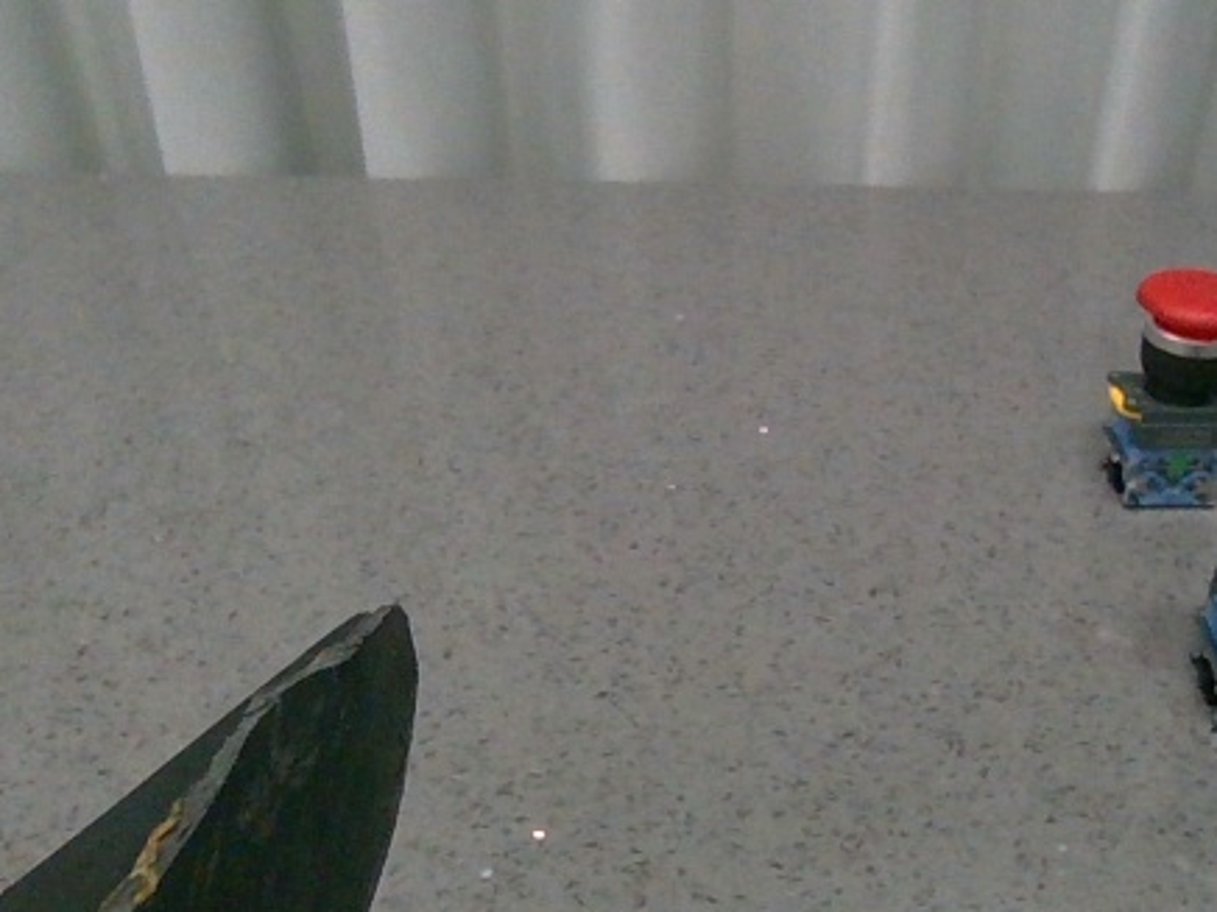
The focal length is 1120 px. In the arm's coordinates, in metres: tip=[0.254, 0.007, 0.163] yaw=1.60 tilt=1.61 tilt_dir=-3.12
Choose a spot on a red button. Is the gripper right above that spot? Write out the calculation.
Red button: pixel (1196, 305)
Spot straight below the gripper: below the picture
Gap right in the picture ≈ 0.135 m
Gap up in the picture ≈ 0.246 m
Picture right, in the arm's axes = (cos(yaw), sin(yaw)) = (cos(1.60), sin(1.60)) = (-0.029, 1.000)
Picture up, in the arm's axes = (-sin(yaw), cos(yaw)) = (-1.000, -0.029)
Move = gap right × picture right + gap up × picture up = 0.135 × (-0.029, 1.000) + 0.246 × (-1.000, -0.029) = (-0.250, 0.128) m
Goal = tip + move = (0.254, 0.007) + (-0.250, 0.128) = (0.004, 0.135) m
Distance to move = √((-0.250)² + 0.128²) = 0.281 m
Lined up (within 0.02 m)? 0.281 ≥ 0.02, so no
